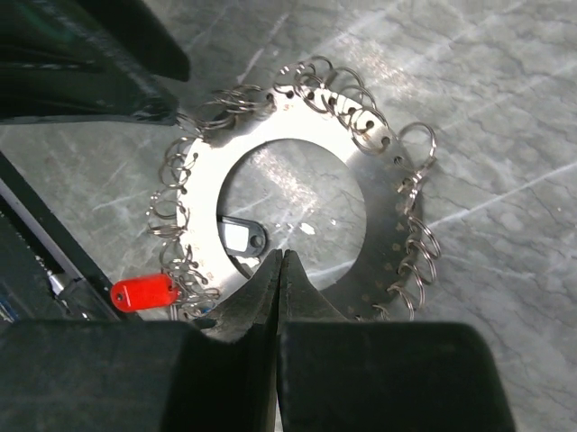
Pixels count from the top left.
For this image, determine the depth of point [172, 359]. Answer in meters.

0.032 m

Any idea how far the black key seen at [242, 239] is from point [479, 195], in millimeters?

127 mm

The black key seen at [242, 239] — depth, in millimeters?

207 mm

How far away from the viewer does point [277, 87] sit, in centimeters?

19.2 cm

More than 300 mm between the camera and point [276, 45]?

nope

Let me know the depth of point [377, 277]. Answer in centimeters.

18.4 cm

